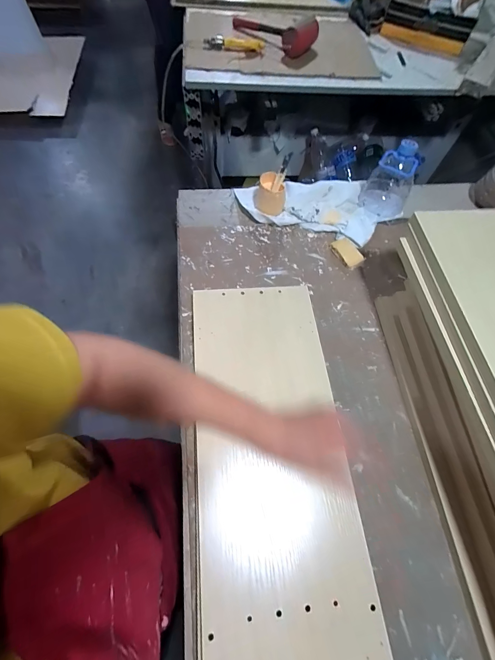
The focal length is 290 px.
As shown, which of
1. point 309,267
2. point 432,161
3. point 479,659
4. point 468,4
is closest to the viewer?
point 479,659

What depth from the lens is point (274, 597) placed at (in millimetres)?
321

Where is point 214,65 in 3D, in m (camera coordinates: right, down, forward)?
(-0.113, -0.903, 0.979)

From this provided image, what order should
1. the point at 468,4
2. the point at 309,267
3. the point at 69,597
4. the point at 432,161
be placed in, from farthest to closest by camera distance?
the point at 432,161 → the point at 468,4 → the point at 309,267 → the point at 69,597

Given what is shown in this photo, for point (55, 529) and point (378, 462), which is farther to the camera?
point (378, 462)

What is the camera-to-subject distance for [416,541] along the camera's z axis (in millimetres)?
377

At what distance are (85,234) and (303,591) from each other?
88.94 inches

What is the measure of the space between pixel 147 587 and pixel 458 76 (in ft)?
5.288

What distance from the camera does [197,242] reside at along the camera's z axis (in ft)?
1.869

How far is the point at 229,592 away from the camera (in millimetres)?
325

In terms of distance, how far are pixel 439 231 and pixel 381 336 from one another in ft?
0.612

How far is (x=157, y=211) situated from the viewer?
2047mm

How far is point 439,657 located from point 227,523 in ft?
0.929

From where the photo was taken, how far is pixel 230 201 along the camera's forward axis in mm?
635

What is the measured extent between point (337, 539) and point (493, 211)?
1.618 ft

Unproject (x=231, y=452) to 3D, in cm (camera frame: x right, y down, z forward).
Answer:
(-2.1, 16.5, 38.7)

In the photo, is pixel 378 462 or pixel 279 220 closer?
pixel 378 462

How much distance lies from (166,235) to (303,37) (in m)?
1.023

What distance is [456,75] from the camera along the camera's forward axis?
103.3cm

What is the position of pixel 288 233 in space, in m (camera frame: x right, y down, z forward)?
(0.086, -0.202, 0.598)

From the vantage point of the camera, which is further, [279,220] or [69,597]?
[279,220]

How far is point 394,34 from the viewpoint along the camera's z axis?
3.565 feet

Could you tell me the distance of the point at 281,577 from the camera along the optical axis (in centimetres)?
33.1
